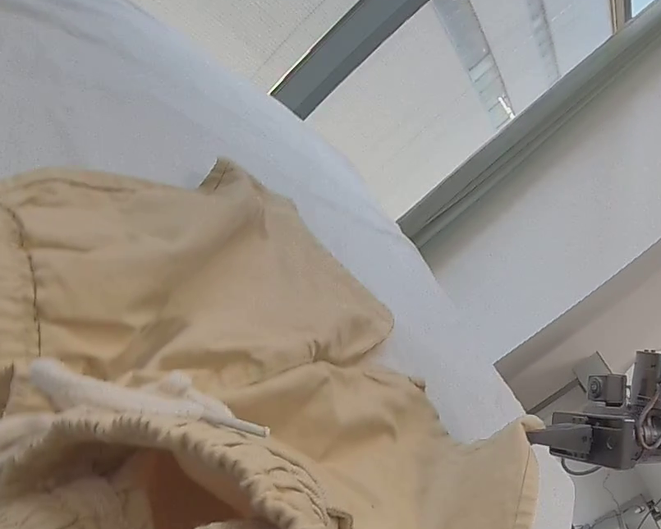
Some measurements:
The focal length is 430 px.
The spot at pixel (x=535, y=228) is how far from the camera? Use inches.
78.6 inches

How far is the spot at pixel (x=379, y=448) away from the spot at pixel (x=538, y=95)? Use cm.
222.7 centimeters

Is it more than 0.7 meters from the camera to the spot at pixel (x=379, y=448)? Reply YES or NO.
NO

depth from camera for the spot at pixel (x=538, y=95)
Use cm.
202.4 centimeters

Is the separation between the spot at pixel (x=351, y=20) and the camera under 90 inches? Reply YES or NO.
YES

